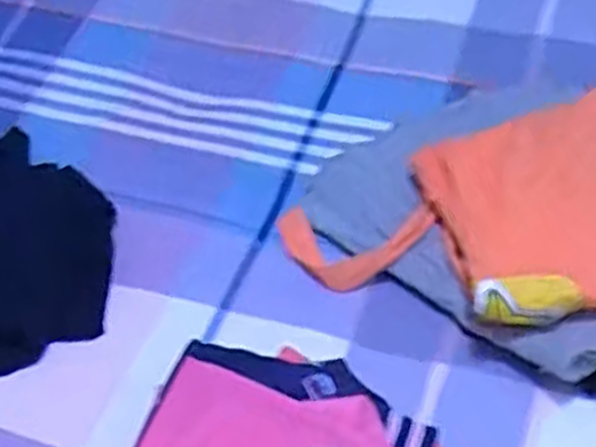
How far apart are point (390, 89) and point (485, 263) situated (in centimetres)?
29.3

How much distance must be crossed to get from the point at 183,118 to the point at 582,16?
495 millimetres

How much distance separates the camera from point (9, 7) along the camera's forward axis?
110.2 cm

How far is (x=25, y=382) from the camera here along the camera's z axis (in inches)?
30.35

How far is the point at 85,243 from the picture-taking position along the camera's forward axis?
840 millimetres

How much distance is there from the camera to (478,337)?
78.6 cm

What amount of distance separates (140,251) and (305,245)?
16.6 cm

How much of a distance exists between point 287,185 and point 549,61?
0.36 m

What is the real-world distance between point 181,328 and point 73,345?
10.3 cm

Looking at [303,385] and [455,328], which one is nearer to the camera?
[303,385]

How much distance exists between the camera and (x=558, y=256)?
31.06 inches

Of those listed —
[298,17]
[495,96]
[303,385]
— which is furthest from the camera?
[298,17]

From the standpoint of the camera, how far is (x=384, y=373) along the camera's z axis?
0.78m

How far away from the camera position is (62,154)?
0.92m

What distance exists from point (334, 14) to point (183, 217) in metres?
0.37

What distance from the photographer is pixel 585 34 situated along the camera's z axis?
106.2 cm

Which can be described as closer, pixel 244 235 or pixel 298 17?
pixel 244 235

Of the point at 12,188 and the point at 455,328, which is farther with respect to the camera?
the point at 12,188

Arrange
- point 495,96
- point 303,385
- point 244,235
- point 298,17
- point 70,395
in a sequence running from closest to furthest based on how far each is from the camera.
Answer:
point 303,385, point 70,395, point 244,235, point 495,96, point 298,17

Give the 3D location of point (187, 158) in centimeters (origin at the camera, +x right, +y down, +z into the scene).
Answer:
(-12.4, -7.2, 95.3)

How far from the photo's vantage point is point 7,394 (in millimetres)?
763

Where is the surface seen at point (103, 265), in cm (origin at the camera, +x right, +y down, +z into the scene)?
(-19.2, 4.1, 83.1)

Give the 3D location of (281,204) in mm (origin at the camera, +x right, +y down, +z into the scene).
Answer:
(-18, -19, 898)
